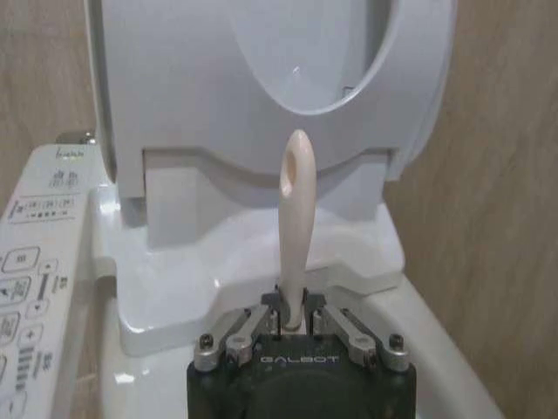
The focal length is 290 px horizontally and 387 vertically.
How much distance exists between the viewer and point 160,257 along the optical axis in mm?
311

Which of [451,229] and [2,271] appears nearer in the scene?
[2,271]

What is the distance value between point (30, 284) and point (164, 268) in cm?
11.2

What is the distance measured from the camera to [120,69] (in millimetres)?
232

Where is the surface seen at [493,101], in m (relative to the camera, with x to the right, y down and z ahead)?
(0.441, -0.173, 0.588)

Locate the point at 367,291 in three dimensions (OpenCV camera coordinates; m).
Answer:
(0.119, 0.083, 0.397)

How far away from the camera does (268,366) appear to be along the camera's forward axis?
0.394ft

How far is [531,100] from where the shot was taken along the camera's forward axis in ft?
1.74

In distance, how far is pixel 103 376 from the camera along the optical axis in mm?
259

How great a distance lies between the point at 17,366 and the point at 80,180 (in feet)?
0.59

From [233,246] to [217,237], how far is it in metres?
0.02

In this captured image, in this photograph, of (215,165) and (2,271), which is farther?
(215,165)

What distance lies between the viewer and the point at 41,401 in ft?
0.54

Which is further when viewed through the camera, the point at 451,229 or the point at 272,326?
the point at 451,229

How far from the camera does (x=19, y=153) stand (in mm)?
506

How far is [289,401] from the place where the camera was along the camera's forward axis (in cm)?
11.2

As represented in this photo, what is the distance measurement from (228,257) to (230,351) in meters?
0.22

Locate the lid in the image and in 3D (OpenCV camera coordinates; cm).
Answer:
(305, 44), at (3.0, -16.2, 36.3)
